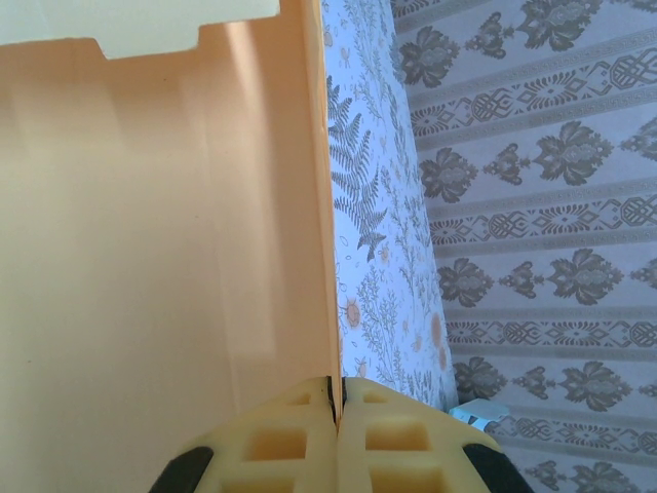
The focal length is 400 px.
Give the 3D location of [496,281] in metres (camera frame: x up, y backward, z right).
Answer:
(-0.045, -0.506, 0.208)

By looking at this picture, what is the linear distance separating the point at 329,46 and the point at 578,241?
350 mm

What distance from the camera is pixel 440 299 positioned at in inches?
19.89

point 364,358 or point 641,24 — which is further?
point 641,24

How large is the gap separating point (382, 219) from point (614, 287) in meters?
0.292

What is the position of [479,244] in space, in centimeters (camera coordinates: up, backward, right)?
(0.2, -50.3, 18.6)

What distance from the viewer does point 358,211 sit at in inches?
12.84

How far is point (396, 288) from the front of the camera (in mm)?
382

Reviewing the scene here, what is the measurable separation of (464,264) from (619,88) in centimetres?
24.8

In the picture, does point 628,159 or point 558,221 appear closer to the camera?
point 628,159

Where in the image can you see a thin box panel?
(186, 225)

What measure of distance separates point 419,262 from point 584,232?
0.621 ft

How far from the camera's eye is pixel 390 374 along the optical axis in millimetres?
352

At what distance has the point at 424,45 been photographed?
1.546ft

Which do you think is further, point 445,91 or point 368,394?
point 445,91

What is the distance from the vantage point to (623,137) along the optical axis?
16.01 inches

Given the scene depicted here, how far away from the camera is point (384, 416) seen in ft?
0.234

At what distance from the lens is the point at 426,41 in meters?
0.469
